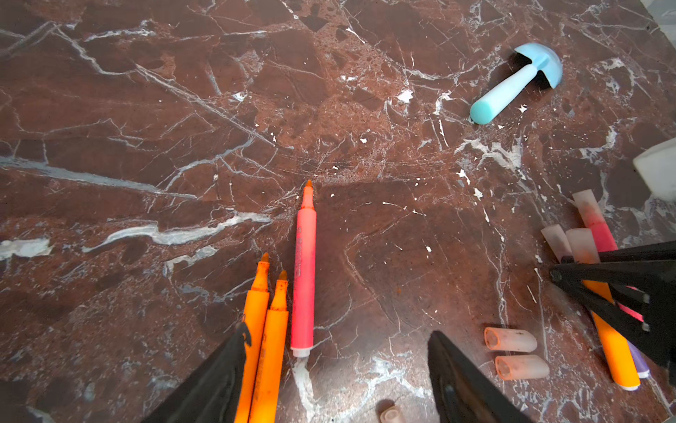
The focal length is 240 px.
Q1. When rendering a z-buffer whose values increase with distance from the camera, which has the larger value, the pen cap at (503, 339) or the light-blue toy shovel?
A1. The light-blue toy shovel.

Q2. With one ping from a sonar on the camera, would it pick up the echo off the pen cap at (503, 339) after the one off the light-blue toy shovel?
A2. No.

